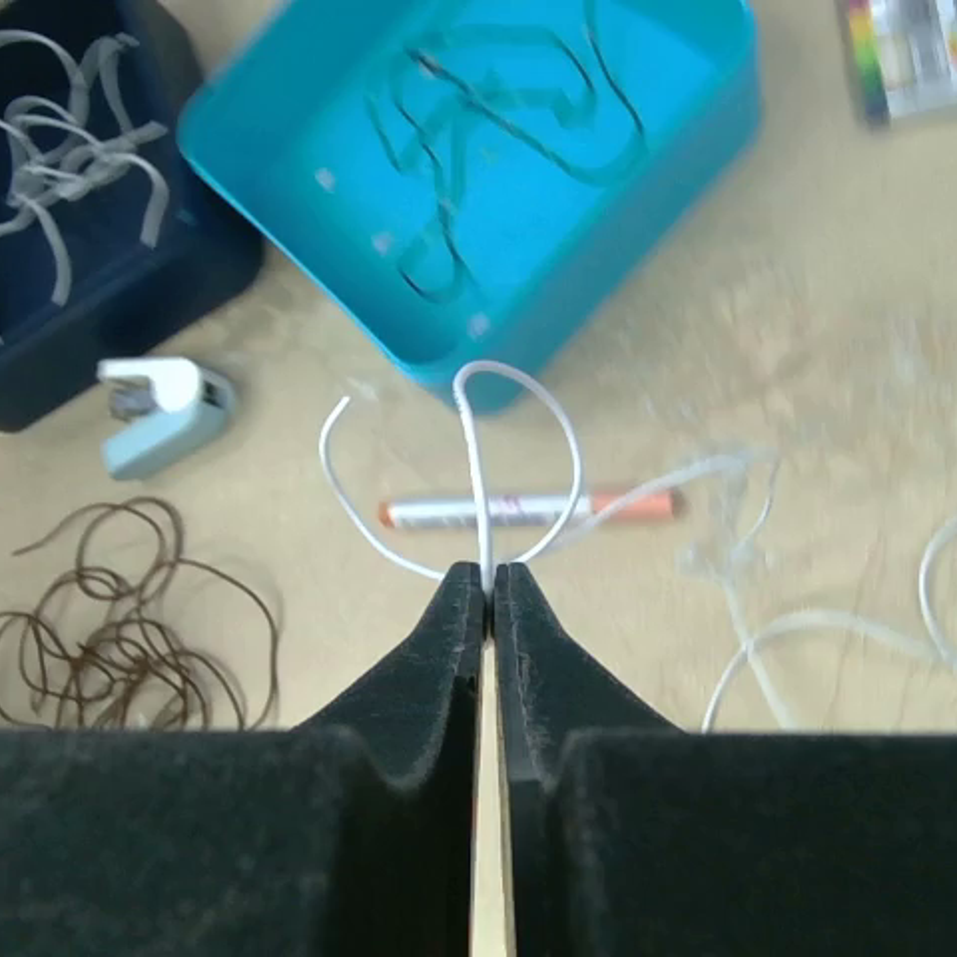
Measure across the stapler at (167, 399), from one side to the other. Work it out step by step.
Actual size ≈ 4.9 cm
Edge pixels: (165, 357), (170, 462)
Size in pixels = √((170 - 165)² + (462 - 357)²) = 105 px
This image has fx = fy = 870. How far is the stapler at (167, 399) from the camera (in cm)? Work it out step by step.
Depth = focal length × actual size / size in pixels = 870 × 4.9 / 105 = 40.6 cm
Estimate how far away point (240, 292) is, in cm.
41.9
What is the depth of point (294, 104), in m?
0.41
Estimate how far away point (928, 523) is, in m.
0.31
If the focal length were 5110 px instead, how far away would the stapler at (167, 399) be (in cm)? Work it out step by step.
Depth = focal length × actual size / size in pixels = 5110 × 4.9 / 105 = 238.5 cm
